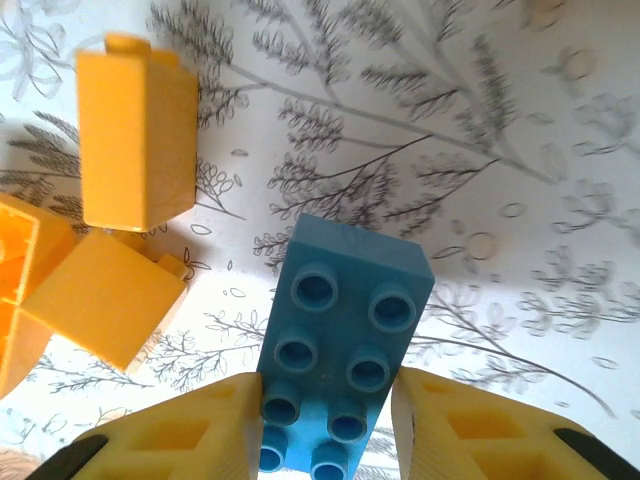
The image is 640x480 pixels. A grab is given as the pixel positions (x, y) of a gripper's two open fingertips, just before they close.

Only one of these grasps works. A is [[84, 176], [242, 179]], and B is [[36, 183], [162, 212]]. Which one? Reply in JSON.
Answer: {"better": "A", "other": "finger_hits_object"}

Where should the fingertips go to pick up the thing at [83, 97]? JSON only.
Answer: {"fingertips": [[73, 106], [251, 132]]}

